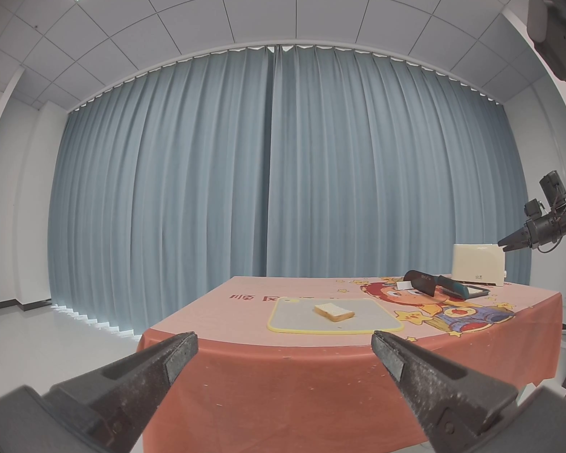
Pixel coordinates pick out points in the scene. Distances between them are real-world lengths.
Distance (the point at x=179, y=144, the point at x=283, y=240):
120 centimetres.
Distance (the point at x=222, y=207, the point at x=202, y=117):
86 centimetres.
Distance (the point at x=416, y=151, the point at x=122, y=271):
277 centimetres.
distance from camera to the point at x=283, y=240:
131 centimetres.
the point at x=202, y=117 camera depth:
143 centimetres.
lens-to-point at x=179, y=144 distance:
141 centimetres.
